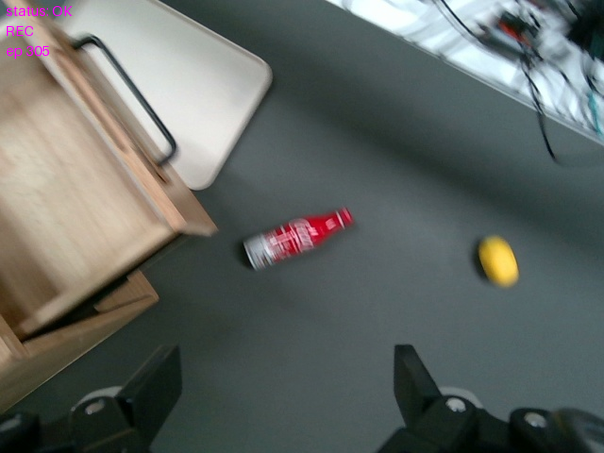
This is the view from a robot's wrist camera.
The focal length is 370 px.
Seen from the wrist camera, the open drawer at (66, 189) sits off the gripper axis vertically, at 6 centimeters up.
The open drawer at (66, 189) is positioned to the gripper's left.
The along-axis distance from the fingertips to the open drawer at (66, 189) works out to 26 centimeters.
